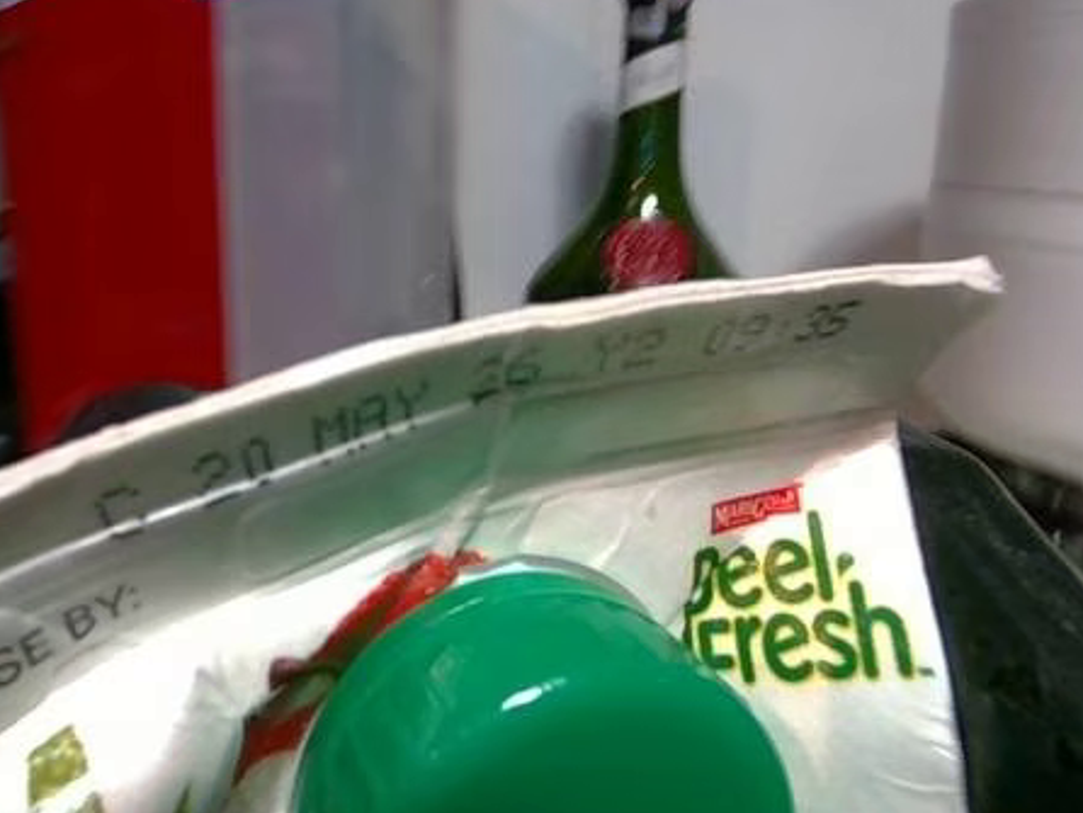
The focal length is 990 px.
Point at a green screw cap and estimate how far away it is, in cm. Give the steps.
Location: (535, 782)
Edge pixels: (307, 741), (770, 741)
Apparent size = 770 − 307 = 463 px
Real size ≈ 2.8 cm
Depth = focal length × real size ÷ apparent size = 990 × 2.8 ÷ 463 = 6.0 cm
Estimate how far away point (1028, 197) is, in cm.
33.0
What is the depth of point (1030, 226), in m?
0.328
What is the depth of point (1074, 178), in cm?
31.6
